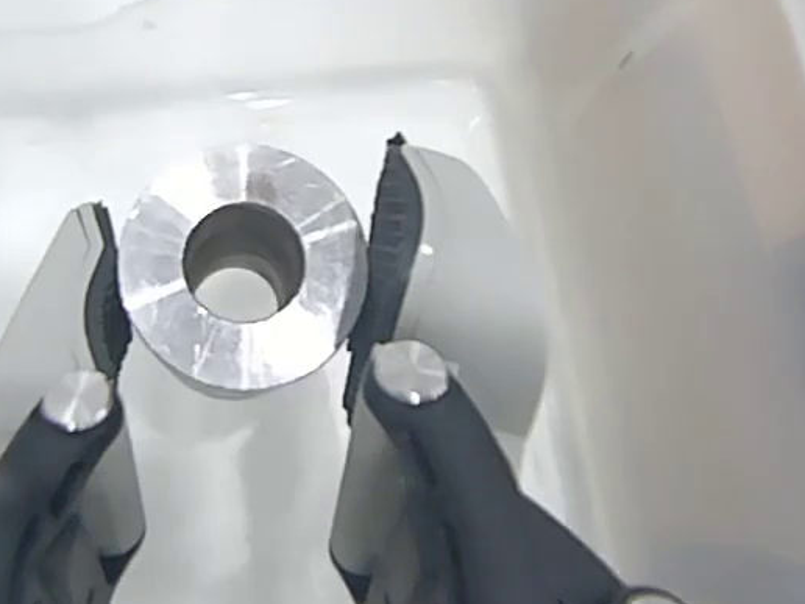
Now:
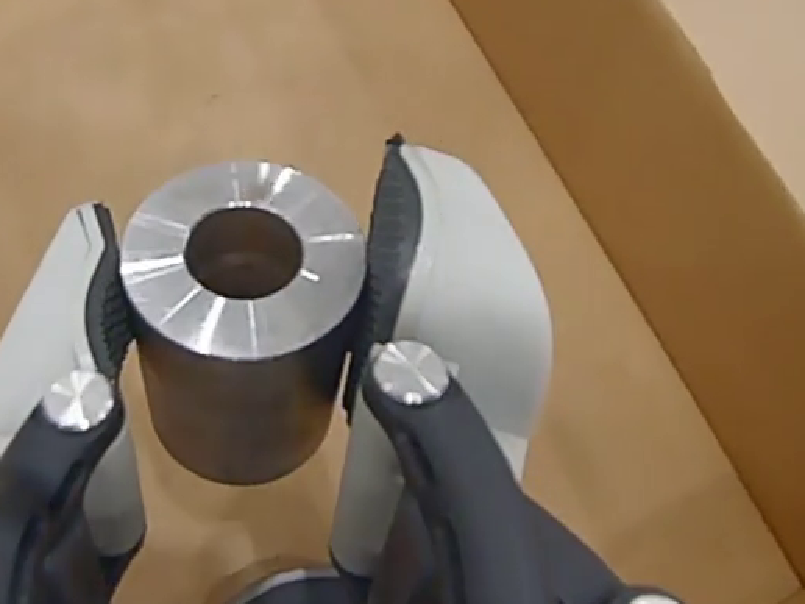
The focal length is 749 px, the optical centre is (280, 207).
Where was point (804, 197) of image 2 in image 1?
out of view
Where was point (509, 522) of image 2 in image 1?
on the gripper
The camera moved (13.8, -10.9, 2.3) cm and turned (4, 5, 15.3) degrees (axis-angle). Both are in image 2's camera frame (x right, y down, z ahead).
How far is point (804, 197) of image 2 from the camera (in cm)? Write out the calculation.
Same point in image 1: out of view, so can't triangulate
Estimated depth ≈ 16.6 cm
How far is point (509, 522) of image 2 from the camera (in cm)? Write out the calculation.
Same point in image 1: it moves with the camera, so can't triangulate
Estimated depth ≈ 7.4 cm
